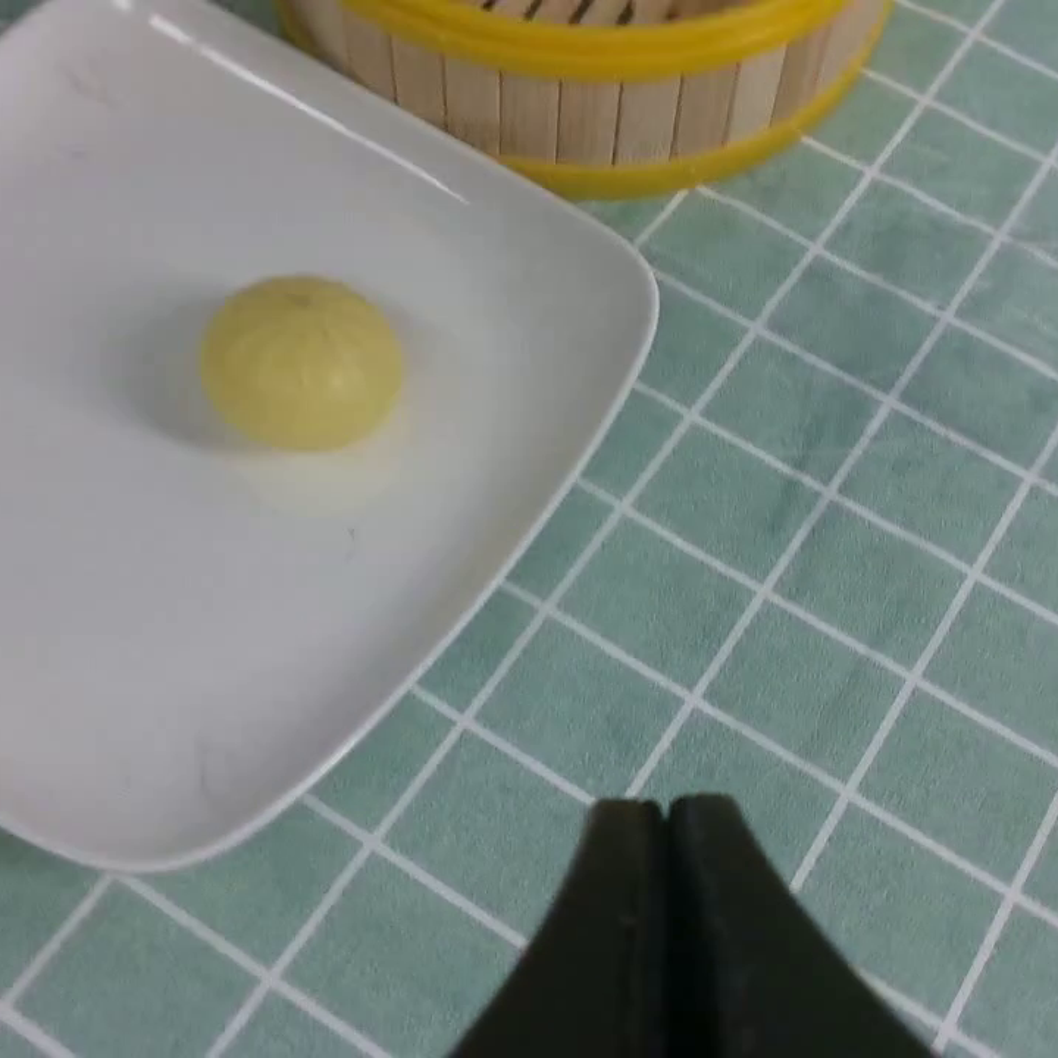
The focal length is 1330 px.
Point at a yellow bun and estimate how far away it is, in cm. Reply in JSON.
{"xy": [300, 354], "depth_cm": 36.1}
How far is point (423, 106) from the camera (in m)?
0.432
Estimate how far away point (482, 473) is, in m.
0.392
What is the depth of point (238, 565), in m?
0.375
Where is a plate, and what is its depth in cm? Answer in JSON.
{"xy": [110, 607], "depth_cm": 36.8}
